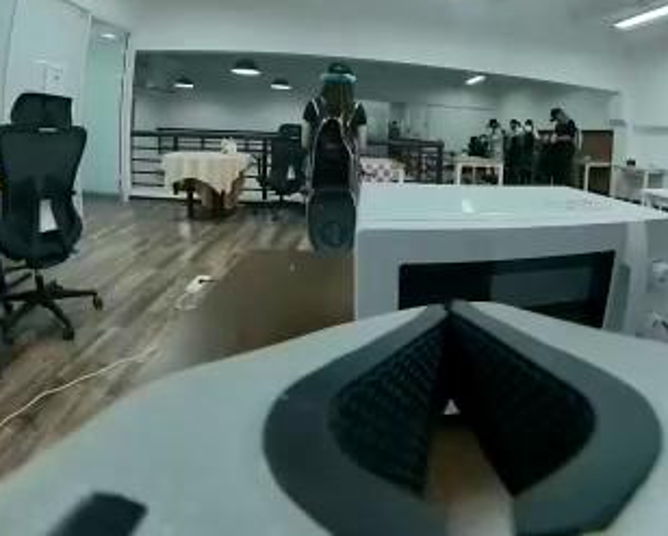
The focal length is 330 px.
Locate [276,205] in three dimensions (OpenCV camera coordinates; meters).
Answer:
(-0.854, -0.880, 4.903)

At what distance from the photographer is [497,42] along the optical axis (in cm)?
378.7

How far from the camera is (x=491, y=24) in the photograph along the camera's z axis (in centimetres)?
366.3

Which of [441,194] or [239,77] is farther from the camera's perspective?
[239,77]

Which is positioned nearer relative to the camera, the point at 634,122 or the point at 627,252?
the point at 627,252

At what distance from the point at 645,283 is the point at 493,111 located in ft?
19.47

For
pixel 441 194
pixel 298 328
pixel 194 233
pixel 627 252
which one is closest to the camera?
pixel 627 252

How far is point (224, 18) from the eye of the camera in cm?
387.2

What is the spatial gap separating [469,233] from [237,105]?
5977 millimetres

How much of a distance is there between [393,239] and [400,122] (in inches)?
219.10

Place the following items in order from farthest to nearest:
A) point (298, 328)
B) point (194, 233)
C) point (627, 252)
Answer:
point (194, 233)
point (298, 328)
point (627, 252)

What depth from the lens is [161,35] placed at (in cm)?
396.2

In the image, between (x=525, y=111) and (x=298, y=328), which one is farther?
(x=525, y=111)

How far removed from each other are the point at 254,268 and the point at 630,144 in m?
6.60

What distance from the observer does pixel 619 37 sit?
3405 mm

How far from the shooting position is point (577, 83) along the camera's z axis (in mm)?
3923

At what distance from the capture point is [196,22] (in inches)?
153.38

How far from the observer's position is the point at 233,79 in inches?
201.82

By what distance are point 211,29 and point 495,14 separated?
14.402 ft

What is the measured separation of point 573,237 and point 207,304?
2.304 feet

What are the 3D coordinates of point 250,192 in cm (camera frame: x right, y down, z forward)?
(-128.8, -108.6, 504.7)

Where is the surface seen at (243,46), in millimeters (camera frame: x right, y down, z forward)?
(-1470, -2962, 4052)

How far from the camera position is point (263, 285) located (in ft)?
2.76
